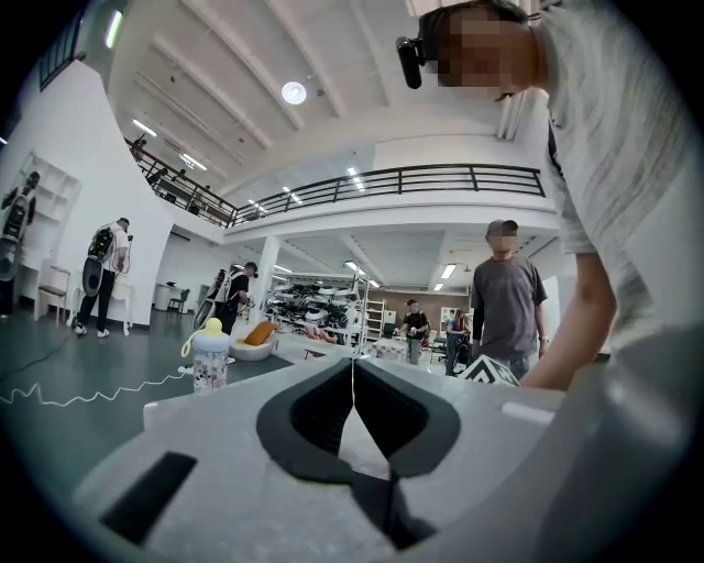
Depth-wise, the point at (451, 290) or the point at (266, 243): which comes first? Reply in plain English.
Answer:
In the comparison between the point at (451, 290) and the point at (266, 243), the closer to the camera is the point at (266, 243).
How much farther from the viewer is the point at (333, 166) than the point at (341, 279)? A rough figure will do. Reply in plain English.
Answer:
The point at (333, 166) is more remote from the camera than the point at (341, 279) by 1.0 meters.
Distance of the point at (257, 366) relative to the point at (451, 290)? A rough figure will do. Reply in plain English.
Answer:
From the point at (451, 290) to the point at (257, 366) it is 6.0 meters.
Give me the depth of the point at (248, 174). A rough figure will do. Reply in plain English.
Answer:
The point at (248, 174) is at a depth of 4.3 meters.
